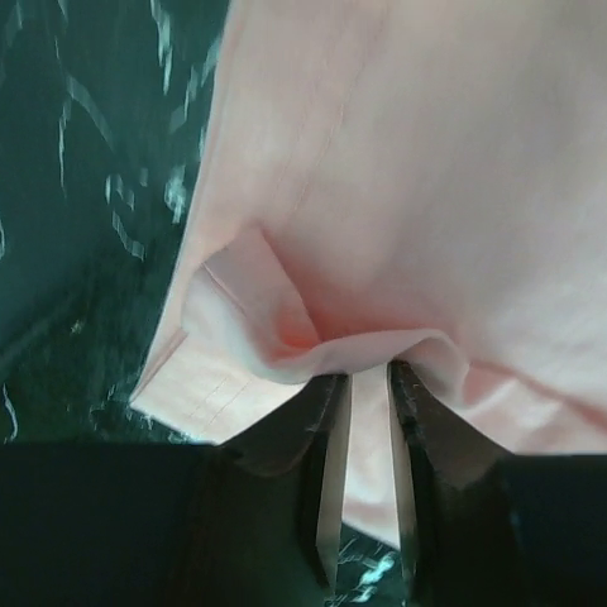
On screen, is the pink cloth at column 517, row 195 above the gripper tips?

Yes.

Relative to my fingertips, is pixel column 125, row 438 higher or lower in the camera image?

Lower.

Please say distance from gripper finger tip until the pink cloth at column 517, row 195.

About 6.7 cm.

